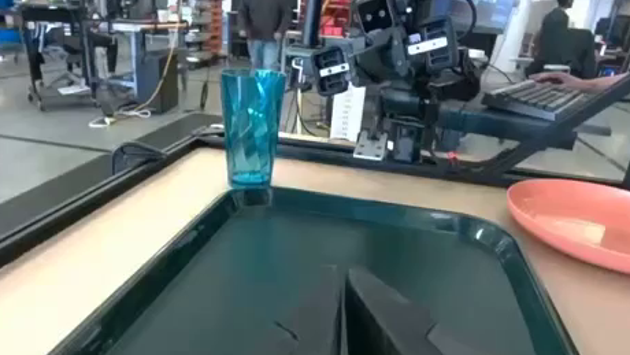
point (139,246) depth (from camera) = 480 mm
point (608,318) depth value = 394 mm
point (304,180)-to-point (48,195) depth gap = 2204 mm
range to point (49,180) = 3207 mm
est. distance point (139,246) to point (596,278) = 491 mm
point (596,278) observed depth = 465 mm
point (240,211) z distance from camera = 557 mm
